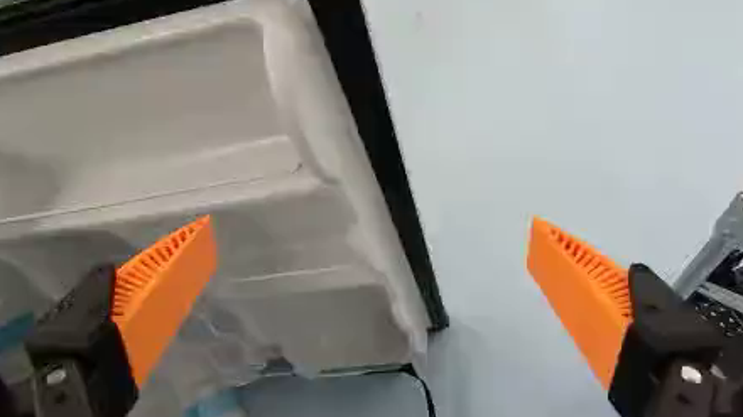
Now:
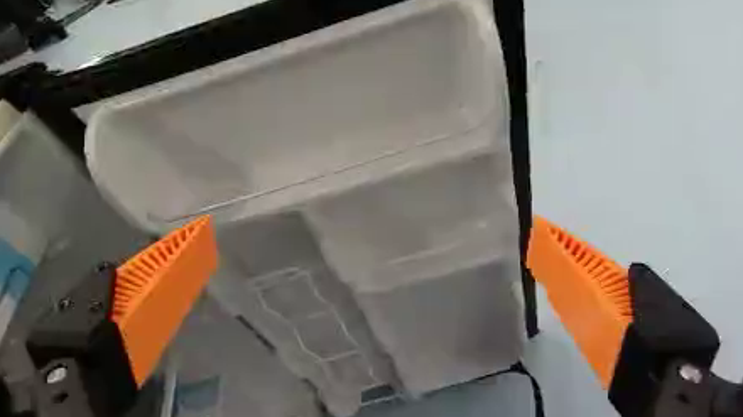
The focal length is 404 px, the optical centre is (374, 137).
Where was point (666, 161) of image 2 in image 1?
[530, 92]
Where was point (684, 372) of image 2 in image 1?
on the gripper
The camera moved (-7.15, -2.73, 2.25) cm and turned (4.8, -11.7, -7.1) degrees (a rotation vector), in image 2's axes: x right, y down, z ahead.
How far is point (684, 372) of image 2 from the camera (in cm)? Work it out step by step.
Match in image 1: it moves with the camera, so can't triangulate
Estimated depth ≈ 10.4 cm
